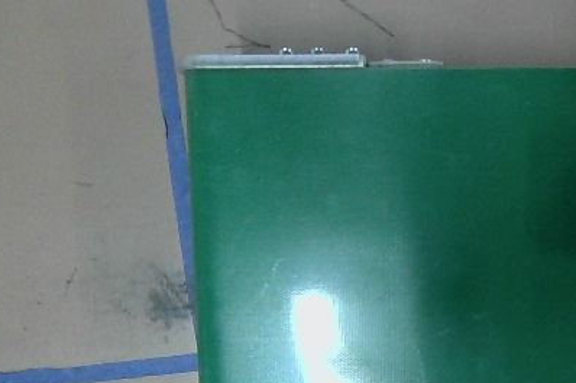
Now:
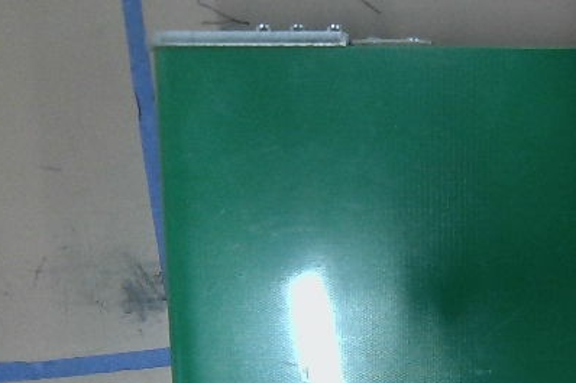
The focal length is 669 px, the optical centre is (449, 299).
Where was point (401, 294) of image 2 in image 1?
[416, 299]
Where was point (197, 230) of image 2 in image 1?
[224, 240]
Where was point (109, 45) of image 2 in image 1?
[138, 68]
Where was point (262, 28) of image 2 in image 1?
[285, 51]
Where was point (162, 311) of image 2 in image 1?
[187, 318]
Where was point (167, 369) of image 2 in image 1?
[192, 373]
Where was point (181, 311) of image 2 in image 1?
[207, 316]
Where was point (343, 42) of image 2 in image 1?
[361, 64]
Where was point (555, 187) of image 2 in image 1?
[560, 197]
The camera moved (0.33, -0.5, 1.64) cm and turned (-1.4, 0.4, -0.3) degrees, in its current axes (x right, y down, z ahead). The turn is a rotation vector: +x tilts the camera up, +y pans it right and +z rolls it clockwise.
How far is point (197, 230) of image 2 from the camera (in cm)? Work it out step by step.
Same point in image 1: (224, 240)
Lens distortion: small
Without the rotation = (224, 240) rotated by (1.4, -0.4, 0.3) degrees = (219, 222)
Shift in x = 219 - 197 = 22 px
Pixels from centre = 219 - 449 = -230 px
Depth = (focal length * move right - pixels from centre * move ahead) / shift = (669 * 0.33 - (-230) * 1.64) / 22 = (220.77 - (-377.2)) / 22 = 597.97 / 22 = 27.2 cm
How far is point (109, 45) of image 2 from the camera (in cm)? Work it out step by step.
Same point in image 1: (138, 68)
Lens distortion: small
Without the rotation = (138, 68) rotated by (1.4, -0.4, 0.3) degrees = (131, 47)
Shift in x = 131 - 109 = 22 px
Pixels from centre = 131 - 449 = -318 px
Depth = (focal length * move right - pixels from centre * move ahead) / shift = (669 * 0.33 - (-318) * 1.64) / 22 = (220.77 - (-521.52)) / 22 = 742.29 / 22 = 33.7 cm
